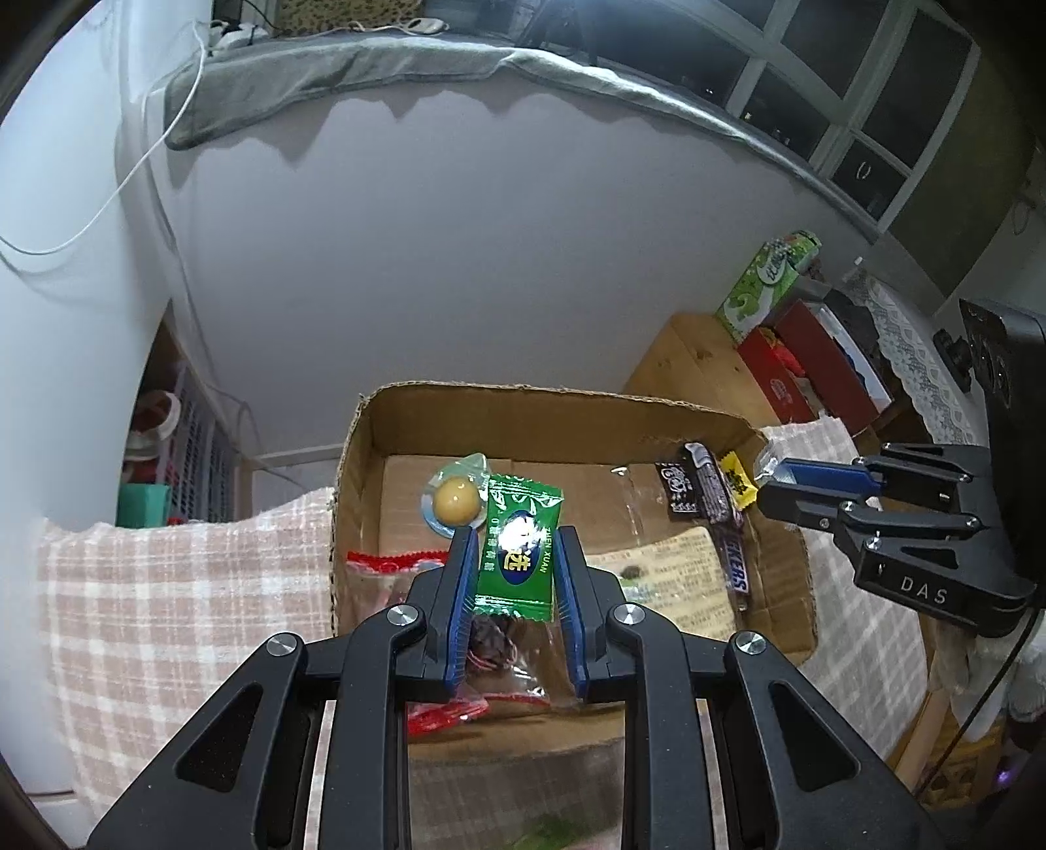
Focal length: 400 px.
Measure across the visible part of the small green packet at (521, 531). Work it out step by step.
True span ≈ 4.4 cm
Endpoints: (512, 616), (528, 479)
Span in pixels = √((528 - 512)² + (616 - 479)²) = 138 px
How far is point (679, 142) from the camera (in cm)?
44.6
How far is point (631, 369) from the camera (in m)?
0.97
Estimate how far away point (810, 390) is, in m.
0.69
